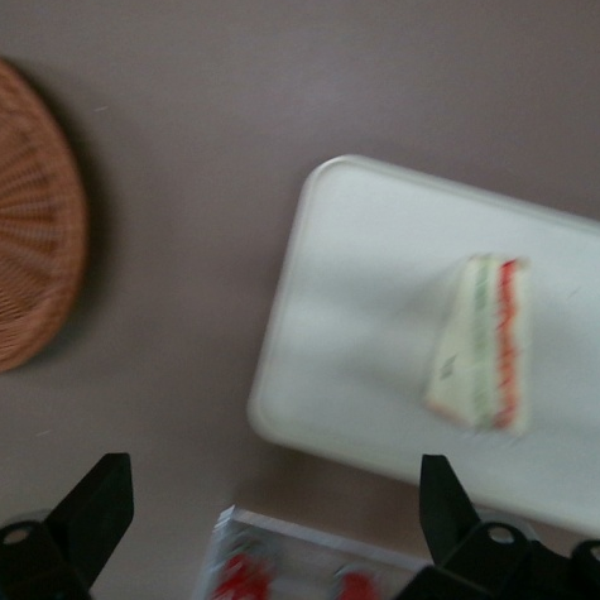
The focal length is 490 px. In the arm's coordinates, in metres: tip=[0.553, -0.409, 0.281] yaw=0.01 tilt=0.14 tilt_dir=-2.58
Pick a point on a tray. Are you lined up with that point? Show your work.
Tray: pixel (364, 310)
Spot straight below the gripper: (336, 290)
Gap right in the picture ≈ 0.024 m
Gap up in the picture ≈ -0.017 m
Picture right, in the arm's axes = (cos(yaw), sin(yaw)) = (cos(0.01), sin(0.01)) = (1.000, 0.010)
Picture up, in the arm's axes = (-sin(yaw), cos(yaw)) = (-0.010, 1.000)
Move = gap right · picture right + gap up · picture up = 0.024 · (1.000, 0.010) + (-0.017) · (-0.010, 1.000) = (0.024, -0.017) m
New position = tip + move = (0.553, -0.409) + (0.024, -0.017) = (0.577, -0.426) m
Distance to move = √(0.024² + (-0.017)²) = 0.029 m
Lined up (within 0.02 m)? 0.029 ≥ 0.02, so no
